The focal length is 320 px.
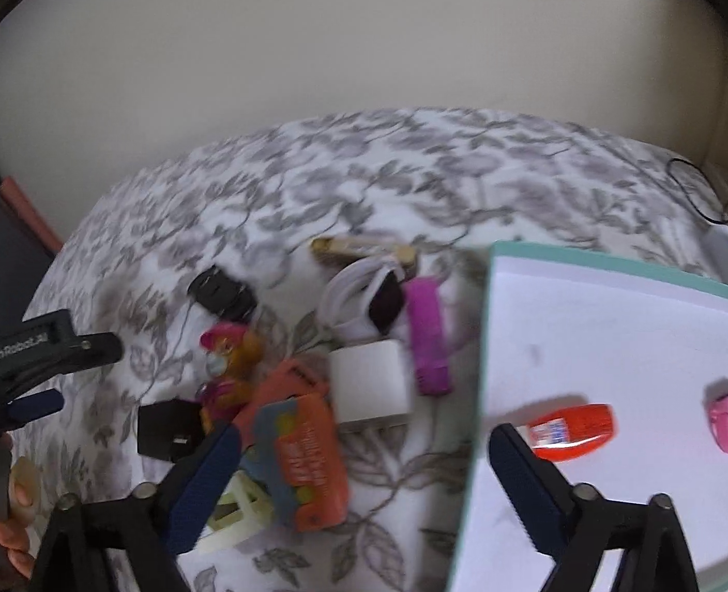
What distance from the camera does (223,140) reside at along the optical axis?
0.501 meters

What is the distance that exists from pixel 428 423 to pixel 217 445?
0.394 feet

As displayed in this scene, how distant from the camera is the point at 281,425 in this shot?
0.144 meters

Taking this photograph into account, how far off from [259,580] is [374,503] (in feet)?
0.294

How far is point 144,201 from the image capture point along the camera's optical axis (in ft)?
1.485

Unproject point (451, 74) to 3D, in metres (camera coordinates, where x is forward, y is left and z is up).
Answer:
(0.366, -0.124, 0.323)

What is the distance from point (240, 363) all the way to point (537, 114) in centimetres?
49.4

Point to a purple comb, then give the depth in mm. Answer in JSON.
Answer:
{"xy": [428, 335], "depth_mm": 190}

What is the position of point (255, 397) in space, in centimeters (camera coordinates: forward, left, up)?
(16.8, 6.2, -5.7)

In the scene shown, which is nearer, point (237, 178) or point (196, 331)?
point (196, 331)

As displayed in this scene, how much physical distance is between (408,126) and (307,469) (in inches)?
15.44

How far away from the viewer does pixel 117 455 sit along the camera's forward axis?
187mm

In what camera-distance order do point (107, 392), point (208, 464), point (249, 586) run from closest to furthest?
point (208, 464), point (249, 586), point (107, 392)

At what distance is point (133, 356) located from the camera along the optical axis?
246 mm

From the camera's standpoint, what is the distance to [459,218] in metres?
0.251

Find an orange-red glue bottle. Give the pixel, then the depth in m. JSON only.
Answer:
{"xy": [576, 430], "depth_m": 0.123}

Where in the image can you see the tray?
[487,381]

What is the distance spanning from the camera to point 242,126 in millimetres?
492

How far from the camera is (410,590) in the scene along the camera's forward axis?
0.366 feet

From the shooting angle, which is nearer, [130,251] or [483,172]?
[483,172]
